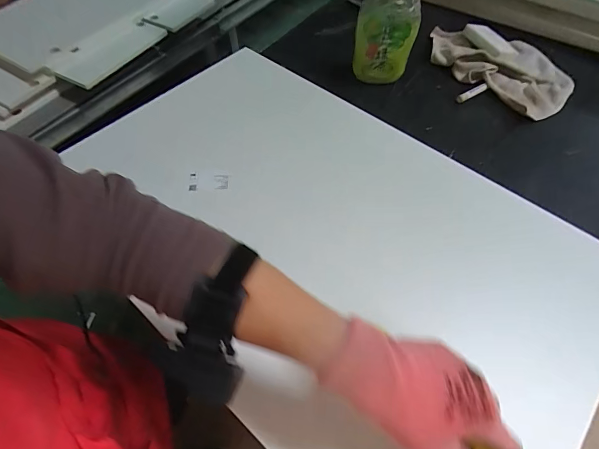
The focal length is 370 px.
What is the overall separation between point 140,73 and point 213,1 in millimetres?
470

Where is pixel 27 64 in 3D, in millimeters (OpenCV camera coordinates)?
(-948, -559, 1300)

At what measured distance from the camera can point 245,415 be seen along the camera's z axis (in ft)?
1.194

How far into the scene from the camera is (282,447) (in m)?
0.353

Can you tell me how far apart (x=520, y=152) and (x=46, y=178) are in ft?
2.114

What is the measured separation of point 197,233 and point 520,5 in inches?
33.37

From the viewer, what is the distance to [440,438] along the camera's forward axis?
0.238 metres

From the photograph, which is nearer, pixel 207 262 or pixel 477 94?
pixel 207 262

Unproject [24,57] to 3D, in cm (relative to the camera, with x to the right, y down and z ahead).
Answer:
(-95.7, -58.4, 129.7)

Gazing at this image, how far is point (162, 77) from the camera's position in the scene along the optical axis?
147.7 centimetres

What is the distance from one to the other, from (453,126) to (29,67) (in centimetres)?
142.8

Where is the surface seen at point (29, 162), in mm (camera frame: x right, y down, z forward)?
(-161, -37, 222)

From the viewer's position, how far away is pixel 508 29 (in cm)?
80.3

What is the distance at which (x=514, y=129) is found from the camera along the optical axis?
630mm

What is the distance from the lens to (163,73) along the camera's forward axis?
1.481 m

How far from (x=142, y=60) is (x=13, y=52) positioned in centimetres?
41.8

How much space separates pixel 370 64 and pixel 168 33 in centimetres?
111.8

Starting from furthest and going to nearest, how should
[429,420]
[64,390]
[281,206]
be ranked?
[281,206] > [64,390] > [429,420]

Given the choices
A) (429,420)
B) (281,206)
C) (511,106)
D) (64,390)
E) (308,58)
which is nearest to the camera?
(429,420)

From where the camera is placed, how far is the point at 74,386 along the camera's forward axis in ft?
1.372

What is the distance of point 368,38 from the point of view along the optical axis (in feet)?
2.083

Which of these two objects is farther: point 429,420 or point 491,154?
point 491,154

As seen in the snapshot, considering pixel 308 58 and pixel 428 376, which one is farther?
pixel 308 58
